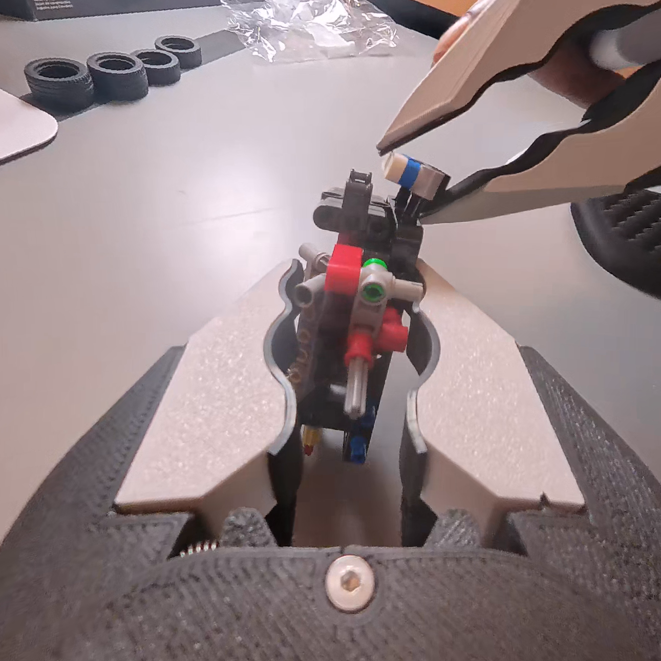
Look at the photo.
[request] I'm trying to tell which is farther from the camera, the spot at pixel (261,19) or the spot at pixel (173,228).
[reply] spot at pixel (261,19)
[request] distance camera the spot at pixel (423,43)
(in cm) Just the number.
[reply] 54.8
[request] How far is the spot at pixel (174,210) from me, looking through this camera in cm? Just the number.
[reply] 27.8
